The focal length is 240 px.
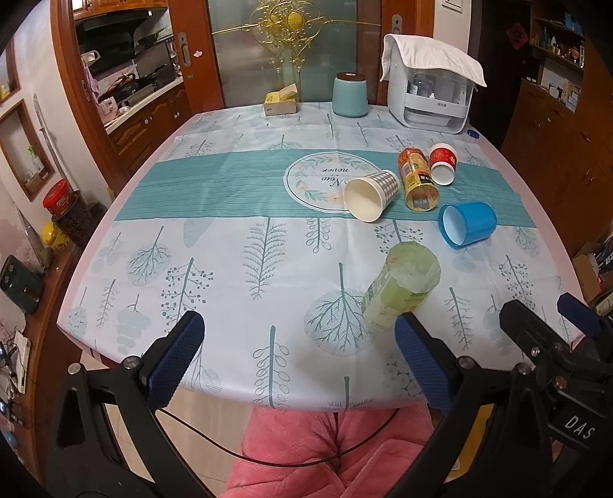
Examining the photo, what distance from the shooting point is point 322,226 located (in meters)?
0.437

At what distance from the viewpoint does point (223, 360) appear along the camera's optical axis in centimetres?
29.0

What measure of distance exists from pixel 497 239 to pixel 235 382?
57.9 centimetres

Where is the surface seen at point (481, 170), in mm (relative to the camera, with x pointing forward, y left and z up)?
(563, -573, 229)

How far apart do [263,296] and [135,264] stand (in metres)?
0.291

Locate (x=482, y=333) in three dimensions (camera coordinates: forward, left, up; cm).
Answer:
(28.0, -29.8, -14.9)

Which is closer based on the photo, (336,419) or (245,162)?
(336,419)

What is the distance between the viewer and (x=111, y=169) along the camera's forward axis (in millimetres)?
1178

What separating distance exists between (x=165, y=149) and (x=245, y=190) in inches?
18.18

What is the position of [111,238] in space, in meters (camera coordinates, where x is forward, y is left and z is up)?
(0.447, 0.472, 0.009)

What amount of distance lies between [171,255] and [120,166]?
4.868 ft

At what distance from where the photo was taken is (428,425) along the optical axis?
25.8 cm

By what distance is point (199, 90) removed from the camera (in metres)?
0.862

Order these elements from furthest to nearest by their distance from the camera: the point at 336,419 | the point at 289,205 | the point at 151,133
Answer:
the point at 151,133, the point at 289,205, the point at 336,419

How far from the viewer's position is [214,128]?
2.527ft

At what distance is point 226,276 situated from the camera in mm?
377

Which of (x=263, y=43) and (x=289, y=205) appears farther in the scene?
(x=263, y=43)

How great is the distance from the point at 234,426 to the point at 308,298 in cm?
89.3

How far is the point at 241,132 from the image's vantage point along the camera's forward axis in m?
0.716

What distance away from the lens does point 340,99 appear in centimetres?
73.1

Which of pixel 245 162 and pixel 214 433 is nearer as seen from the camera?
pixel 245 162

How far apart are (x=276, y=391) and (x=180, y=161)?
668mm

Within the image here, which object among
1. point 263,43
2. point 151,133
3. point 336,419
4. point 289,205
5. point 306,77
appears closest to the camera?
point 336,419
